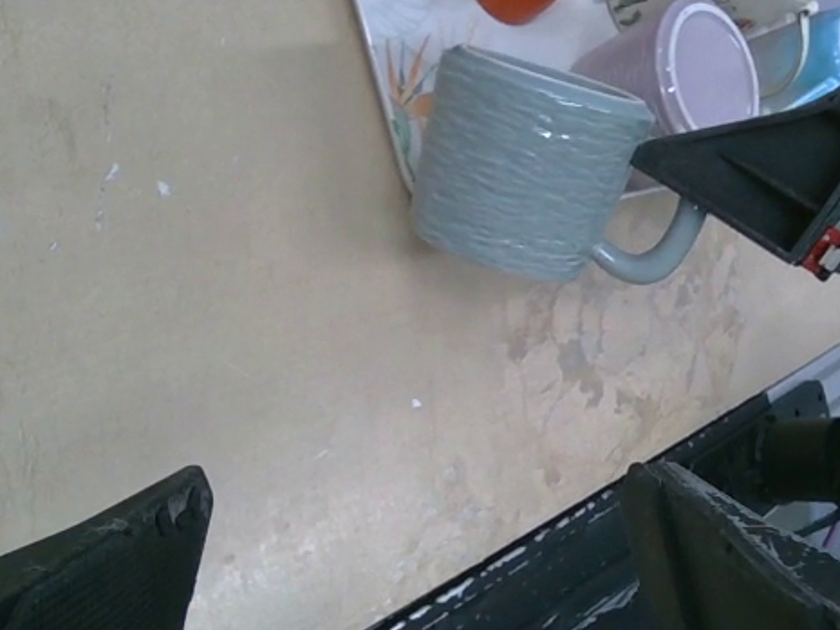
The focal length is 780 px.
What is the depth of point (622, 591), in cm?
49.4
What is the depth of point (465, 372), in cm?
44.0
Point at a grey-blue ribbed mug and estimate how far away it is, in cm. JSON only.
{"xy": [533, 132], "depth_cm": 32.7}
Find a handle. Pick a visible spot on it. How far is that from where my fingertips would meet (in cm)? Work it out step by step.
Where the fingertips would meet: at (433, 480), depth ≈ 14.8 cm
Handle: at (645, 268), depth ≈ 36.1 cm
Ahead = object depth − fingertip depth = 36.1 − 14.8 = 21.3 cm
Right of the fingertips ≈ 8.8 cm
Down from the fingertips ≈ -6.2 cm
Straight-line distance = √(ahead² + right² + down²) = √(21.3² + 8.8² + (-6.2)²) = 23.9 cm
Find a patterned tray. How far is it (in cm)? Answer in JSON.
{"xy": [421, 17], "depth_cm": 43.8}
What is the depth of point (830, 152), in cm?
31.5
